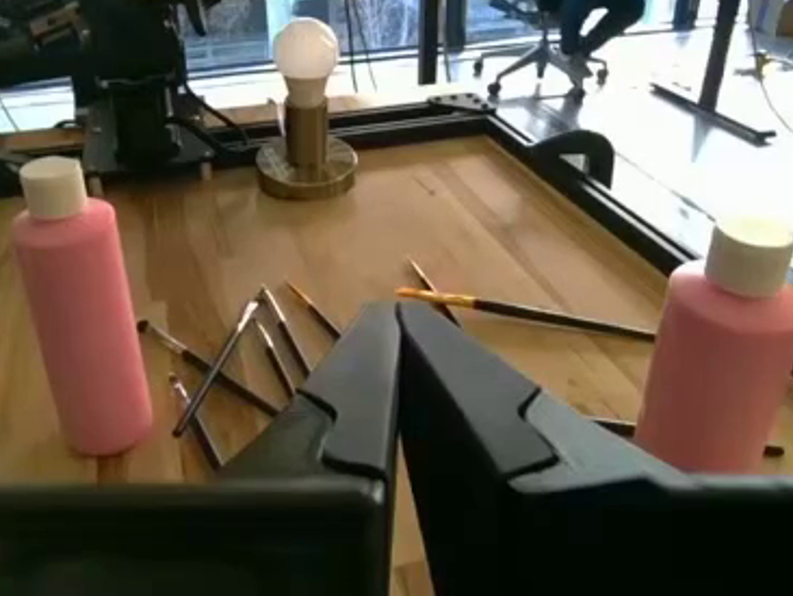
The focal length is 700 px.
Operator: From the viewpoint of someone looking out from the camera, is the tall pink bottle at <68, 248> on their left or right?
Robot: left
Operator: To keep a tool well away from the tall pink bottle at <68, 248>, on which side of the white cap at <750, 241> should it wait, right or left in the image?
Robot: right
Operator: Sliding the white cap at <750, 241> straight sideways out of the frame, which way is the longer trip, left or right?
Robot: left
